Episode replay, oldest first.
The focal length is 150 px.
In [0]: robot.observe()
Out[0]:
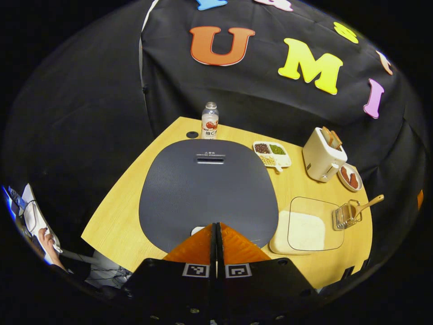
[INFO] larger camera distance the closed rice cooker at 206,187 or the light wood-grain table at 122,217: the light wood-grain table
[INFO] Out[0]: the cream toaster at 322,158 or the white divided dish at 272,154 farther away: the white divided dish
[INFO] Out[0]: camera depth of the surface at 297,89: 0.527 metres
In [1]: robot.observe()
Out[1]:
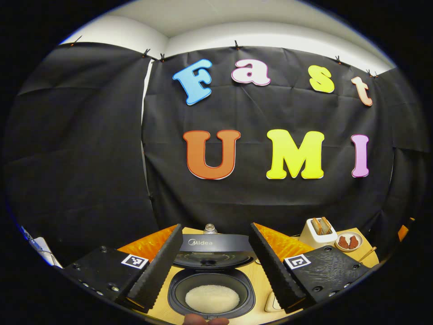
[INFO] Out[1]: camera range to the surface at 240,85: 0.684 metres
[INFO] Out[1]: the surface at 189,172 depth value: 0.790 metres
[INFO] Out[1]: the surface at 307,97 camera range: 0.610 metres
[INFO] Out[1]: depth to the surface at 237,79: 0.675 metres
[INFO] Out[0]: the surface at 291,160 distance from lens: 0.539 metres
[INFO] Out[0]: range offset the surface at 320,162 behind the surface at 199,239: 0.312 metres
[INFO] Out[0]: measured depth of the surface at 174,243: 0.139 metres
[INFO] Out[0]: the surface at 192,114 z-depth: 0.734 metres
